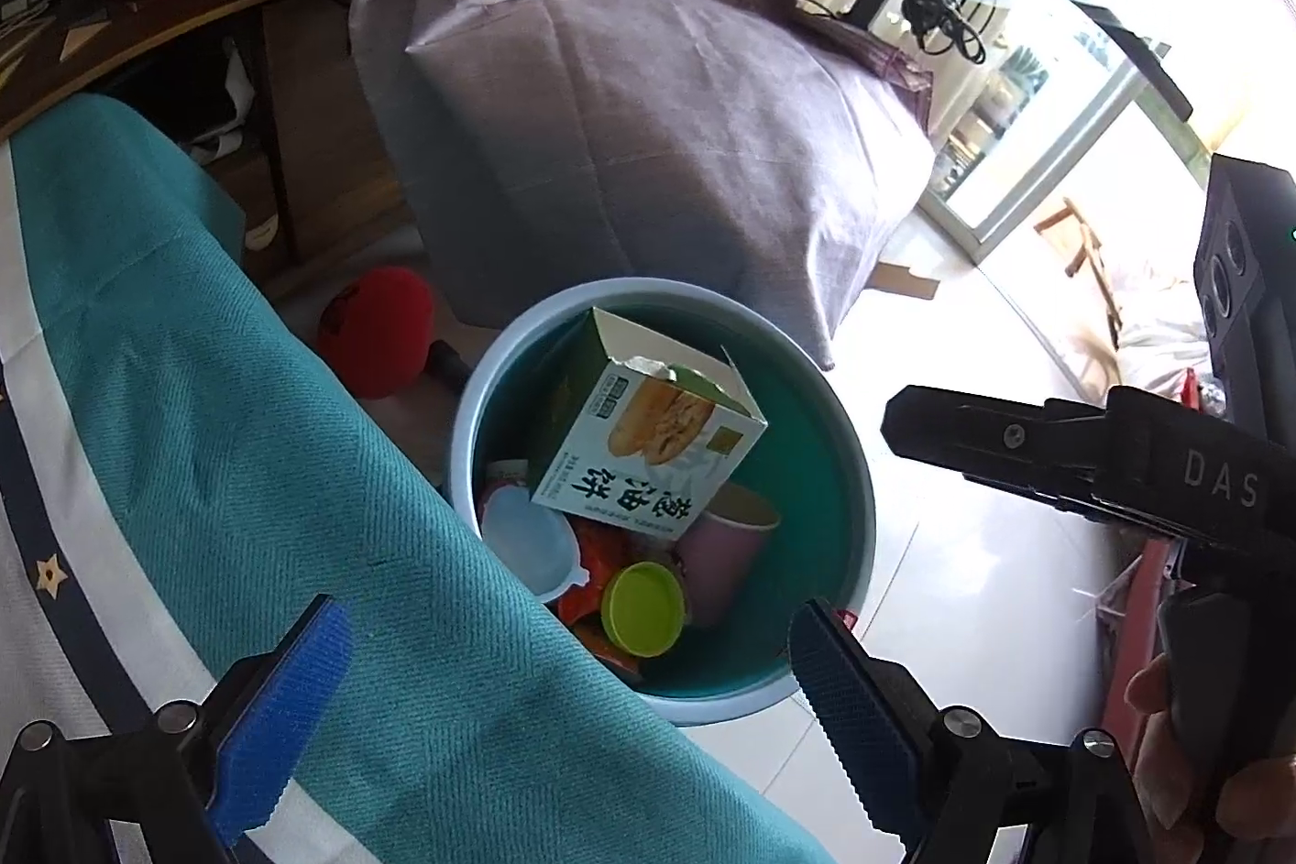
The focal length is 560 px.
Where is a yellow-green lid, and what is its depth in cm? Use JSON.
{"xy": [641, 598], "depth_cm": 31.9}
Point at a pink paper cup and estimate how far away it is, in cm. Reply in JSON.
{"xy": [718, 552], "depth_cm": 33.0}
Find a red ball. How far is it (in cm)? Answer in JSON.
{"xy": [377, 325], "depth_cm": 60.6}
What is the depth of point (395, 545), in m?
0.168
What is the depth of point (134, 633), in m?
0.134
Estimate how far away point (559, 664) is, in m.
0.166
